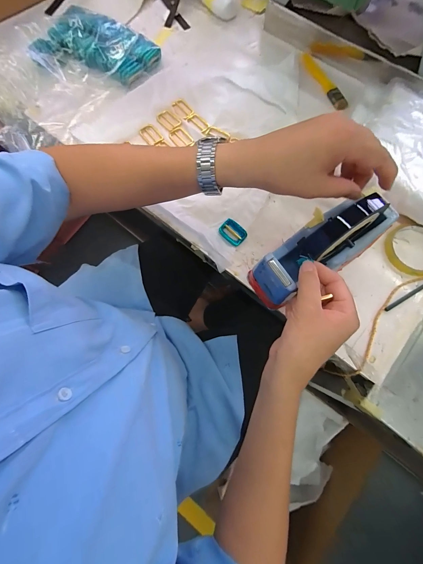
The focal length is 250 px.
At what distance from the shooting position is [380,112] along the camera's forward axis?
0.409 m

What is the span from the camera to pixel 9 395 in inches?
7.18

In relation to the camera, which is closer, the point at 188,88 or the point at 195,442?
the point at 195,442

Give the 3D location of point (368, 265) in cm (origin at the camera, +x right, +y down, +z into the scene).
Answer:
(25.6, -2.7, 40.1)

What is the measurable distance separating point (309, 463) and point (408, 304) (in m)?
0.622

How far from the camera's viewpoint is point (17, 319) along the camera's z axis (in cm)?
21.3

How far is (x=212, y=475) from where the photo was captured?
409 mm

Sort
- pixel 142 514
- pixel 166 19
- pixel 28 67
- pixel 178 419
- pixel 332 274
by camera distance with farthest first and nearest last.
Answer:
1. pixel 166 19
2. pixel 28 67
3. pixel 178 419
4. pixel 332 274
5. pixel 142 514

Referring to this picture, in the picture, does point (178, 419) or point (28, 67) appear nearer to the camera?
point (178, 419)

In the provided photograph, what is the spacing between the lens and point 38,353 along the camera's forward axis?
211mm

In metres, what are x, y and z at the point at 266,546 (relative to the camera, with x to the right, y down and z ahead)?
(0.058, 0.277, 0.268)

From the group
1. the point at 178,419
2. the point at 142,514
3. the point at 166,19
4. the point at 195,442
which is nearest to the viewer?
the point at 142,514

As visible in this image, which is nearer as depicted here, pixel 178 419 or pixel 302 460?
pixel 178 419

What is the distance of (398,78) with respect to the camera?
1.414 feet

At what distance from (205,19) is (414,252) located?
2.122 feet

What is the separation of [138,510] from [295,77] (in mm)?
687

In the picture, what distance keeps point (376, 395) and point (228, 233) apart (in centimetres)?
32.5

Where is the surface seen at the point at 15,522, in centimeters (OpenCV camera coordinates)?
(-11.4, 14.0, 15.3)

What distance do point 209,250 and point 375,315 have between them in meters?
0.275

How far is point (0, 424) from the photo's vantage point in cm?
16.9

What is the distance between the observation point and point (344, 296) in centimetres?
28.1

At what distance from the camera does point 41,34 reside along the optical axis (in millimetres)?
492

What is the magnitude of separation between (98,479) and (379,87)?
67.5cm
